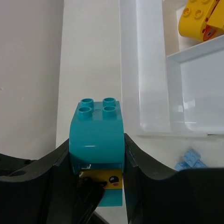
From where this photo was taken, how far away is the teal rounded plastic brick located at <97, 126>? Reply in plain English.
The teal rounded plastic brick located at <97, 126> has a depth from the camera of 11.6 centimetres.
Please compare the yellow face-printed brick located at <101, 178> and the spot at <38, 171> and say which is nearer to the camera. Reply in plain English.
Comparing how far the yellow face-printed brick located at <101, 178> and the spot at <38, 171> are from the camera, the nearer is the spot at <38, 171>.
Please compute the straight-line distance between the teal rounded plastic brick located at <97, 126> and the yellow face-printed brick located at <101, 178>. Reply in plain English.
Measured in 3D, the distance from the teal rounded plastic brick located at <97, 126> to the yellow face-printed brick located at <101, 178> is 3.7 centimetres.
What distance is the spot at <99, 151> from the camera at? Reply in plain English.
Seen from the camera, the spot at <99, 151> lies at a depth of 10.7 centimetres.
